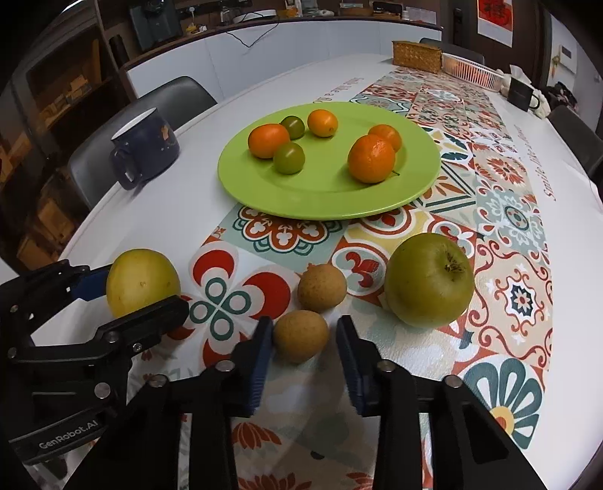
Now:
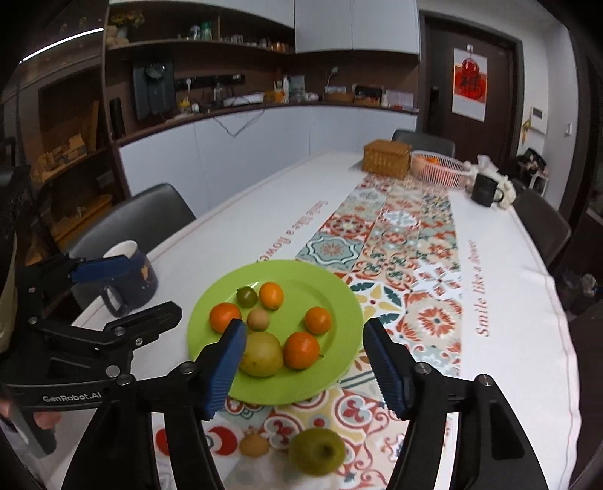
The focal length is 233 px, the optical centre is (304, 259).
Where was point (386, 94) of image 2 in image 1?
[407, 10]
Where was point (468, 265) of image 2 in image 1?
[519, 140]
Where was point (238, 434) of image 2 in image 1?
[291, 280]
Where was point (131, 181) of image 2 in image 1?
hidden
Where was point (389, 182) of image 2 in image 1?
[423, 73]
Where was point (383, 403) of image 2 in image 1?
[481, 235]
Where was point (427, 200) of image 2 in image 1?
[465, 90]
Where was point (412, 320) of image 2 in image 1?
[482, 163]
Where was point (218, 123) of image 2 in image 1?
[231, 36]
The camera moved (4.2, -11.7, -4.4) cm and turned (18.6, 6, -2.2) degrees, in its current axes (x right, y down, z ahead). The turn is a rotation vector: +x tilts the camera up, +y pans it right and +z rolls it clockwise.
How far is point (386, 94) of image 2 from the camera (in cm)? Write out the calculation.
Same point in image 1: (407, 10)
Lens distortion: too large to triangulate
Estimated depth: about 151.0 cm
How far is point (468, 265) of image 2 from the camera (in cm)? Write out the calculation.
Same point in image 1: (519, 140)
Lens distortion: too large to triangulate
Estimated depth: about 37.1 cm
